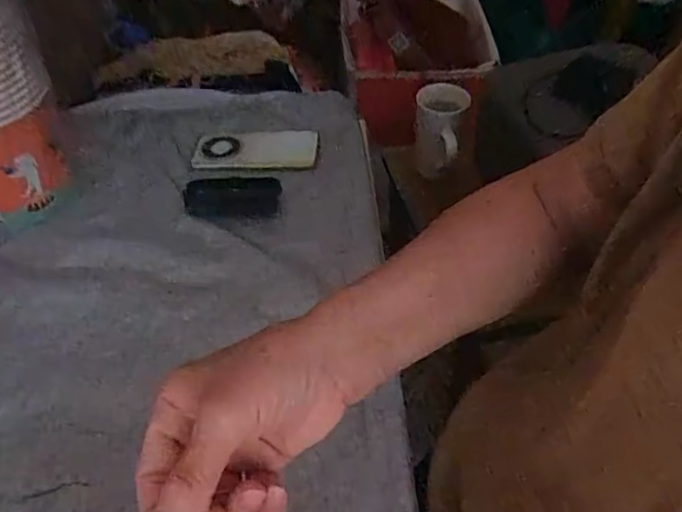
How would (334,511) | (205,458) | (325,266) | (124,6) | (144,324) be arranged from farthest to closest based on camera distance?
(124,6)
(325,266)
(144,324)
(334,511)
(205,458)

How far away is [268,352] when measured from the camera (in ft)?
0.861

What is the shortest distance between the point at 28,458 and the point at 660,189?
1.591 feet

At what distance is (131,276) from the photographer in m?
0.547

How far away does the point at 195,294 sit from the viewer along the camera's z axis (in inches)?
21.11

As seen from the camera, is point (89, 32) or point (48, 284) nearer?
point (48, 284)

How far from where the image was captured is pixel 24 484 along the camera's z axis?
1.352 ft

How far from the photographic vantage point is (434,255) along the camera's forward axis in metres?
0.338

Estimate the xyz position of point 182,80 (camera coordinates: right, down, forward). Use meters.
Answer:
(-0.291, -0.323, 0.984)

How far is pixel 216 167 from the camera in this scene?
0.662m

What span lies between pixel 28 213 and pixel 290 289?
0.310 meters

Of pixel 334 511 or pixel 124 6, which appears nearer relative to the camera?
pixel 334 511

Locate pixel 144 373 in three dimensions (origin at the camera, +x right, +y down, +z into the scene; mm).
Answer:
(-174, 104, 474)

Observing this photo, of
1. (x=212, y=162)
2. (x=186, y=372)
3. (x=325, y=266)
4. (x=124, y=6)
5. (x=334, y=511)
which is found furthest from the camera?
(x=124, y=6)

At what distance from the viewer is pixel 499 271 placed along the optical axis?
0.347 m

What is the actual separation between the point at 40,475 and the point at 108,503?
0.064 meters

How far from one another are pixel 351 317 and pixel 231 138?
1.580 feet

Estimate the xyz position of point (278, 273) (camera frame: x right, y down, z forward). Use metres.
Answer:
(-0.064, 0.018, 0.550)

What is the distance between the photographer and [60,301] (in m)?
0.530

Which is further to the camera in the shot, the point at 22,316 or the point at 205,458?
the point at 22,316

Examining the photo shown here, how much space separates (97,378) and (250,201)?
0.248 metres

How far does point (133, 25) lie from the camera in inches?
36.39

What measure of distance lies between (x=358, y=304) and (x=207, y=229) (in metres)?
0.332
